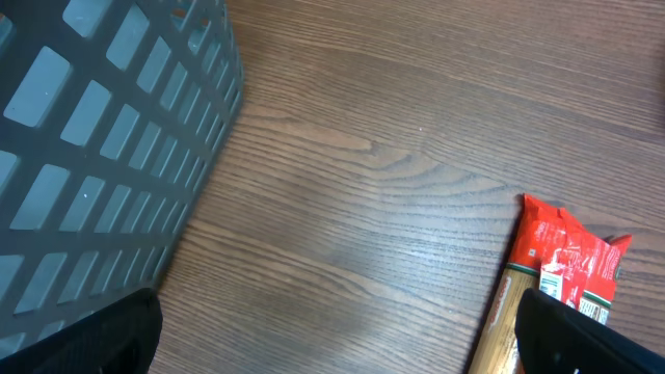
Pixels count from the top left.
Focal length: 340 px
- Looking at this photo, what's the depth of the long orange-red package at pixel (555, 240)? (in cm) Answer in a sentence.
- The distance from the camera to the long orange-red package at pixel (555, 240) is 27.4 cm.
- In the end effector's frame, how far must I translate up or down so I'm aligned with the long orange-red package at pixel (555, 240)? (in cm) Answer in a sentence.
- The up/down offset of the long orange-red package at pixel (555, 240) from the tool axis, in the tool frame, is 8.7 cm down.
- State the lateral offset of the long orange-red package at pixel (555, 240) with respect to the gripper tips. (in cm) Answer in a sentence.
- The lateral offset of the long orange-red package at pixel (555, 240) from the gripper fingertips is 18.2 cm right.
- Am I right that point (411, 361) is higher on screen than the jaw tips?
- No.
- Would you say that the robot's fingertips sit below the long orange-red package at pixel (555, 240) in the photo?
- Yes.
